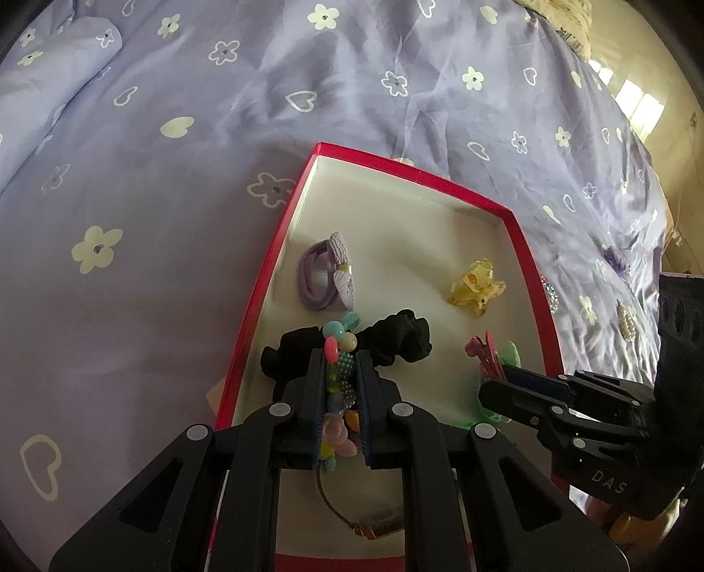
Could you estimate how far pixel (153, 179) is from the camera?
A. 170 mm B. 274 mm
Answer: A. 170 mm
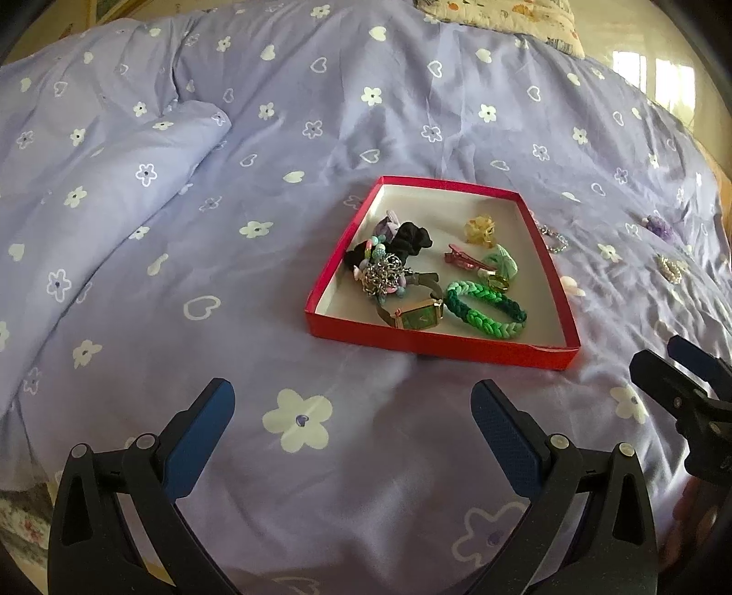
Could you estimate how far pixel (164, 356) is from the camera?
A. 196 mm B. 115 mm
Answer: A. 196 mm
